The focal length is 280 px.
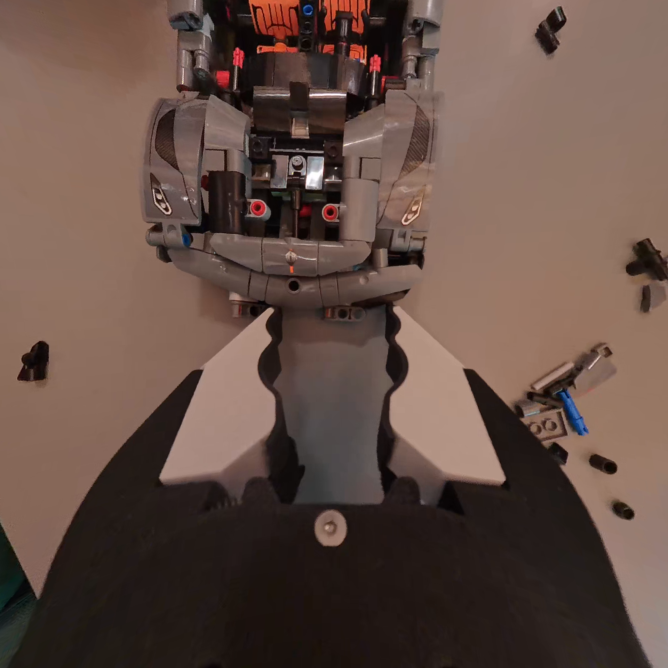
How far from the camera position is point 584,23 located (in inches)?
6.28

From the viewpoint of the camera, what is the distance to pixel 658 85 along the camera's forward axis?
0.156 m

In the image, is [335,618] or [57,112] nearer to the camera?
[335,618]

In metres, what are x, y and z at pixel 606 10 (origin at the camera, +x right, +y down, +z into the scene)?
(0.155, -0.184, 0.159)

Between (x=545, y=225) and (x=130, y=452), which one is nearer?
(x=130, y=452)

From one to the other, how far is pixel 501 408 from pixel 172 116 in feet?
0.517

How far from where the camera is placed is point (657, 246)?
0.499 feet

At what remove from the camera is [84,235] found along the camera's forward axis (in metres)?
0.165

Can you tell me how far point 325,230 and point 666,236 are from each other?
0.186 m

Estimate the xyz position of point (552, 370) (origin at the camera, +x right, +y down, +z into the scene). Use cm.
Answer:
(11.9, 2.0, 15.2)

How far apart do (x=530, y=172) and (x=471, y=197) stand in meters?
0.035

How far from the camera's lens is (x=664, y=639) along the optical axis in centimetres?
14.2

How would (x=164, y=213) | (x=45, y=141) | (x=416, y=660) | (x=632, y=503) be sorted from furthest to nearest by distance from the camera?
(x=45, y=141) > (x=632, y=503) > (x=164, y=213) > (x=416, y=660)

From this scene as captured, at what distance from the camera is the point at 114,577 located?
46mm

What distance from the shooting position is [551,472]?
0.205ft

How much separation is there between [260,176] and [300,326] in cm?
7.5

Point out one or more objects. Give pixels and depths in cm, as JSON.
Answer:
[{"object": "blue pin", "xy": [573, 414], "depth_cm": 14.5}, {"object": "black connector", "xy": [649, 258], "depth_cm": 14.6}]

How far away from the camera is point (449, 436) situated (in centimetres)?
7.0
